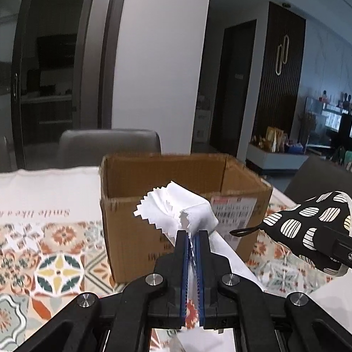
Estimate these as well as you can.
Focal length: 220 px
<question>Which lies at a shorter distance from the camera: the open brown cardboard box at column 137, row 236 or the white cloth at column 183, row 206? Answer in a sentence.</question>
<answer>Of the open brown cardboard box at column 137, row 236 and the white cloth at column 183, row 206, the lower depth value goes to the white cloth.</answer>
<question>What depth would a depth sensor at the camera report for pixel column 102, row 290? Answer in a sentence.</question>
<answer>The depth at pixel column 102, row 290 is 28.2 cm.</answer>
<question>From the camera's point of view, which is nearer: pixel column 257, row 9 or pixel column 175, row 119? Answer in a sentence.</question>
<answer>Of pixel column 257, row 9 and pixel column 175, row 119, the lower depth value goes to pixel column 175, row 119.</answer>
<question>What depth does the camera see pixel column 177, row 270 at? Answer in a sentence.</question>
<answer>In camera coordinates, pixel column 177, row 270 has a depth of 8.8 cm.</answer>
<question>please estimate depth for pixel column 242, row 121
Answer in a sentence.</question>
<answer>From the viewpoint of this photo, pixel column 242, row 121 is 285.1 cm away.</answer>
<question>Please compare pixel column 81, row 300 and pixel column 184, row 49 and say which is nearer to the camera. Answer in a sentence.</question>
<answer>Of pixel column 81, row 300 and pixel column 184, row 49, nearest the camera position is pixel column 81, row 300.</answer>
